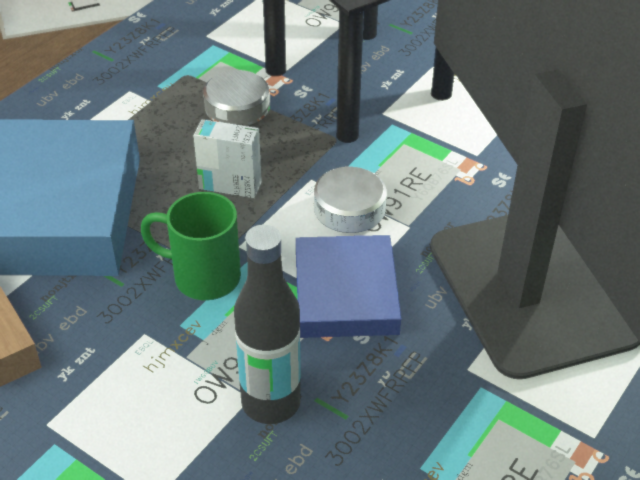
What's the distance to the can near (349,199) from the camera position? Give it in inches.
Roughly 47.2in
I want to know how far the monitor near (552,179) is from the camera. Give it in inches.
Roughly 38.9in
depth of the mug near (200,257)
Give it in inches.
Roughly 42.8in
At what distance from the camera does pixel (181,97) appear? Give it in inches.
Roughly 54.6in
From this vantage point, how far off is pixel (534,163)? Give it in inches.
Roughly 39.5in
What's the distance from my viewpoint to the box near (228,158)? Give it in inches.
Roughly 47.7in
